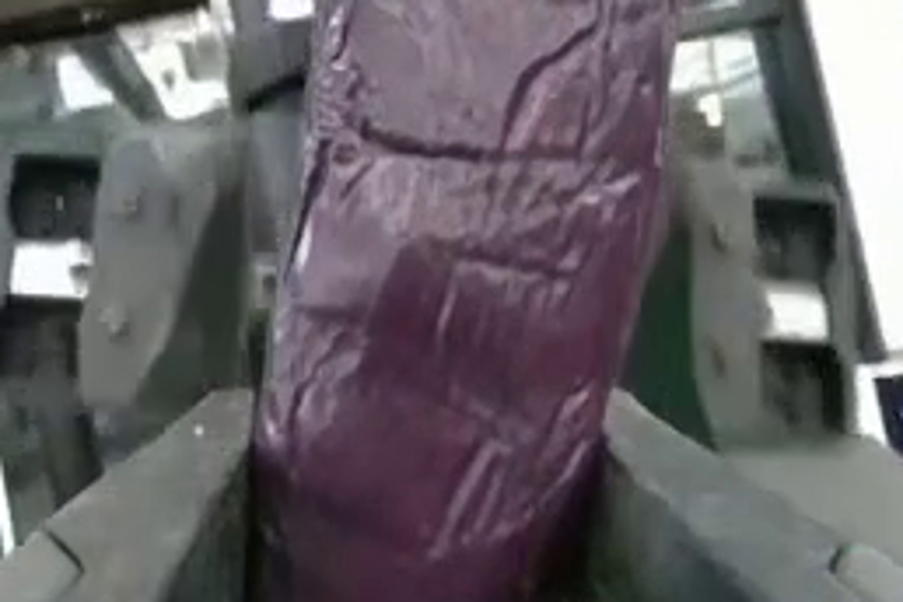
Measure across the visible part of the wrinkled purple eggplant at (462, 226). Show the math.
Real size ≈ 2.9 cm
Endpoints: (303, 206), (657, 251)
Size in the image = √((657 - 303)² + (251 - 206)²) = 357 px
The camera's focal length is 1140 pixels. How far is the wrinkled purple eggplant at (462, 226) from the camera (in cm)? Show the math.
Distance from the camera = focal length × real size / size in the image = 1140 × 2.9 / 357 = 9.3 cm
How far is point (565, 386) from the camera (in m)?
0.089
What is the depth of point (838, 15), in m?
3.087
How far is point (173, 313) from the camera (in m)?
0.203
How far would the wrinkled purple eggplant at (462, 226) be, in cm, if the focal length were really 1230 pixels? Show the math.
Distance from the camera = focal length × real size / size in the image = 1230 × 2.9 / 357 = 10.0 cm
